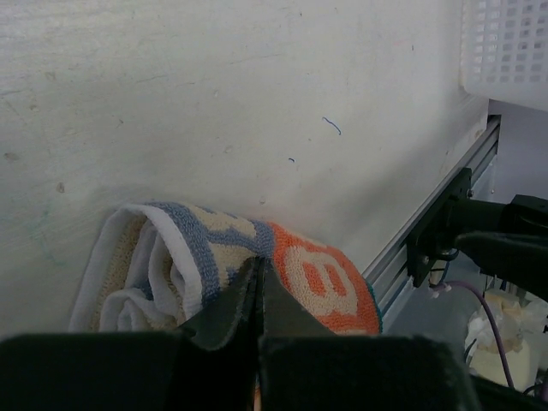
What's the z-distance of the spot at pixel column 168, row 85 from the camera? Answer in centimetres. Somewhere near 12.8 cm.
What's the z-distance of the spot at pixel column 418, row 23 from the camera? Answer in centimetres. Somewhere near 28.3 cm.
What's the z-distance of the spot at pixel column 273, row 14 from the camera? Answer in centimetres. Somewhere near 16.1 cm.
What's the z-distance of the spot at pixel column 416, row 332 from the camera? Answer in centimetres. Somewhere near 42.2 cm.
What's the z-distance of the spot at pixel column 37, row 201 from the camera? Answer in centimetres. Somewhere near 10.2 cm.
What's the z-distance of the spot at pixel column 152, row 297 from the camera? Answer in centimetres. Somewhere near 12.3 cm.
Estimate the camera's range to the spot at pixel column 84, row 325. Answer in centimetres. Roughly 11.9 cm.
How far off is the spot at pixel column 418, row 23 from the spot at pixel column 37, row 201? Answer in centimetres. Roughly 30.8 cm.
